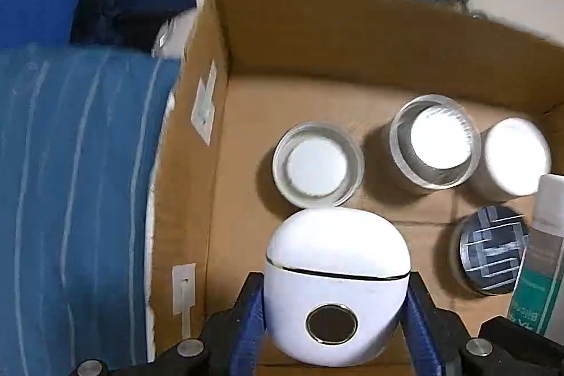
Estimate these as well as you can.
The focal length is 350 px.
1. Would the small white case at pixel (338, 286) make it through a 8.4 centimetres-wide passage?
yes
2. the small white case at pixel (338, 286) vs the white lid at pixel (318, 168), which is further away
the white lid
